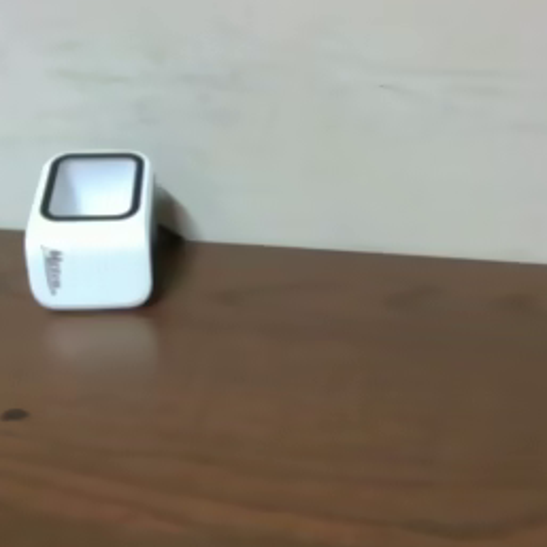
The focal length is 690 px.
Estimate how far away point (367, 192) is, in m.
0.581
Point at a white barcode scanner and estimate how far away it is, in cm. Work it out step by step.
Location: (90, 224)
Edge pixels: (26, 230), (154, 230)
Size in the image = 154 - 26 = 128 px
Physical size ~ 8.7 cm
Distance from the camera = focal length * physical size / size in the image = 690 * 8.7 / 128 = 46.9 cm
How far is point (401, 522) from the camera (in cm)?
32.9
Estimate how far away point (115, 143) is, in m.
0.587
